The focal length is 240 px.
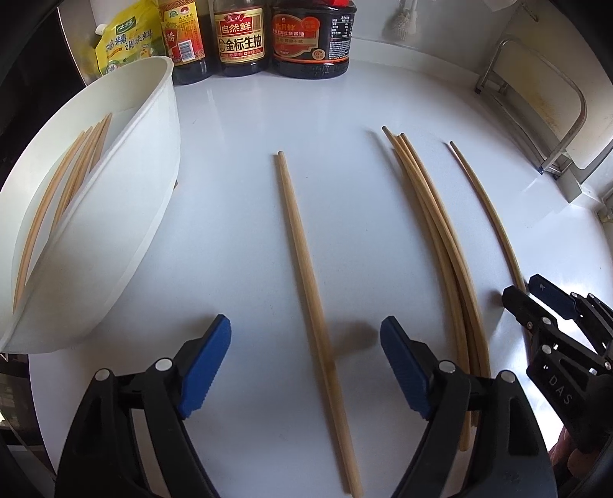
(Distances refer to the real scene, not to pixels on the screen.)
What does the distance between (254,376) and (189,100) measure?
290mm

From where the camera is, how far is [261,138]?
0.176m

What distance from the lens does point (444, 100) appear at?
0.236 metres

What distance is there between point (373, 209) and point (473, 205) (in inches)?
3.92

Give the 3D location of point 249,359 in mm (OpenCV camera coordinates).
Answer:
(-30, 54, 112)

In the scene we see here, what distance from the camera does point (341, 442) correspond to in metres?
0.095

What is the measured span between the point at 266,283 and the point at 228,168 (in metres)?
0.095

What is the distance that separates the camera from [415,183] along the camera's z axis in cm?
15.8

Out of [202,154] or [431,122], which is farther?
[431,122]

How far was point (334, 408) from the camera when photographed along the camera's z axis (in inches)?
4.07

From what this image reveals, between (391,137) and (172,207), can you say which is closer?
(172,207)

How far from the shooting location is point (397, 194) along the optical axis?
158 mm

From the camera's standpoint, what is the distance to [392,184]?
6.37 inches

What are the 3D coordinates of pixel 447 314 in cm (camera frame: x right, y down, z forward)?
(8.9, 3.6, 12.5)

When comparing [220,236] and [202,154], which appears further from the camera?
[202,154]

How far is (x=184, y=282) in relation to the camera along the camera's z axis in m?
0.126

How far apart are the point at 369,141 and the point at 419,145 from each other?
5.1cm
